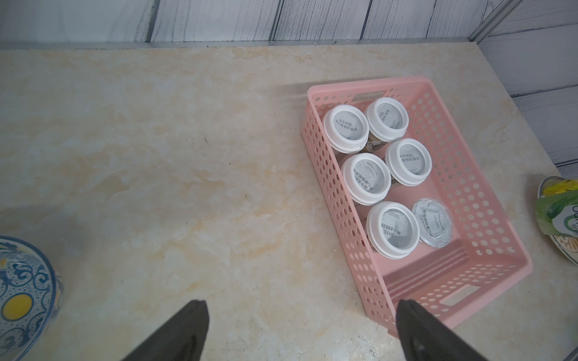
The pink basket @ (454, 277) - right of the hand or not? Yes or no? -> yes
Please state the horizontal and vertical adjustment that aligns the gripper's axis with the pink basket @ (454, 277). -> right by 25.8 cm; down by 17.8 cm
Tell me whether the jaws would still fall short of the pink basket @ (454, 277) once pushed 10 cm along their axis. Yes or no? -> yes
